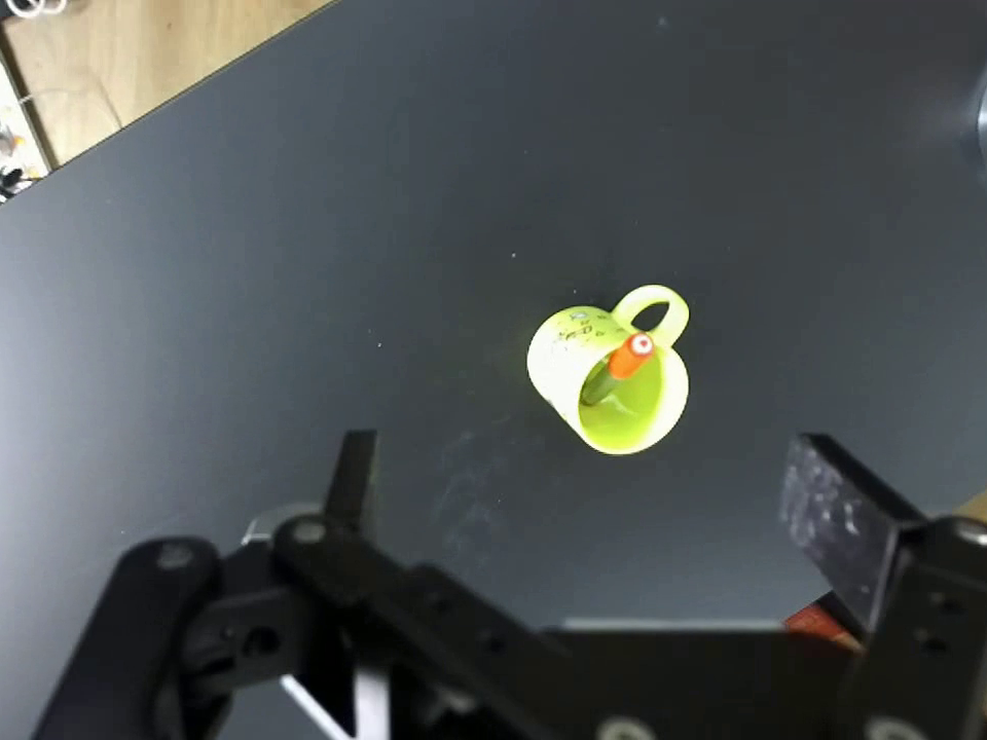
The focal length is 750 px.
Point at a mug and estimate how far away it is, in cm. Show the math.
Position in the image: (569, 354)
Edge pixels: (542, 397), (681, 357)
Size in the image = √((681 - 542)² + (397 - 357)²) = 145 px
True size ≈ 10.5 cm
Distance from the camera = focal length · true size / size in the image = 750 · 10.5 / 145 = 54.3 cm
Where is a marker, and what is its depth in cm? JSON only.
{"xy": [632, 356], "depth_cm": 48.3}
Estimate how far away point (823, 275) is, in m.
0.640
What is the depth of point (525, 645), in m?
0.085
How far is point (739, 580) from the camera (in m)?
0.735
